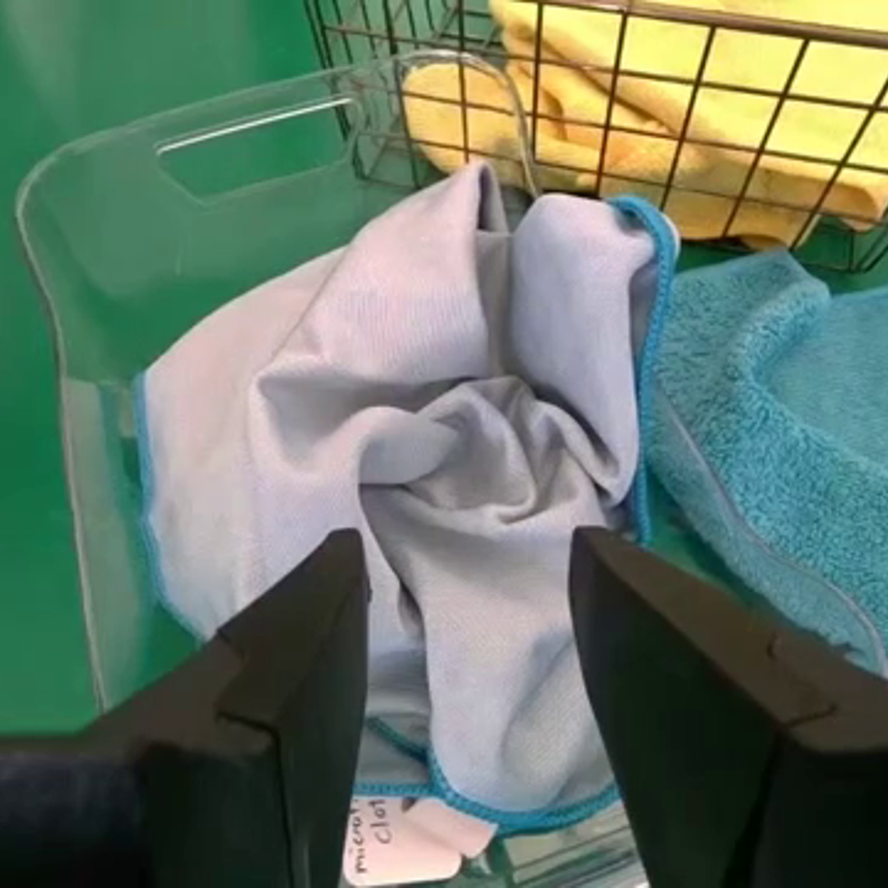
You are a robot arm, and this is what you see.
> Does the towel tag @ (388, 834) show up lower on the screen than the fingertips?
Yes.
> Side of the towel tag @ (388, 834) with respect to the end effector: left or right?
From what I can see, left.
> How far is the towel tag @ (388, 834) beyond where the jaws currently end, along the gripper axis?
About 9.2 cm, forward only.
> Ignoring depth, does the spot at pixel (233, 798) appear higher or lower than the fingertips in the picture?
In the picture, the spot at pixel (233, 798) appears lower than the fingertips.
